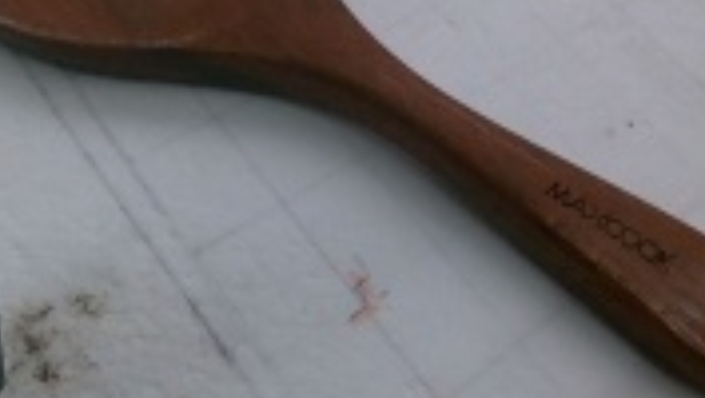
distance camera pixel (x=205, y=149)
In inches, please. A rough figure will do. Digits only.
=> 7
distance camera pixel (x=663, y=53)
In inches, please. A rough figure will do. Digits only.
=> 8
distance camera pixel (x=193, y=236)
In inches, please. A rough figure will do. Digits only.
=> 6
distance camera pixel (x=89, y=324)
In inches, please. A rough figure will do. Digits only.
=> 6
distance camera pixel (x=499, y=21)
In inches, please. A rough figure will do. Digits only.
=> 8
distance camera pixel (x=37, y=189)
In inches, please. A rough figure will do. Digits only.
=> 6
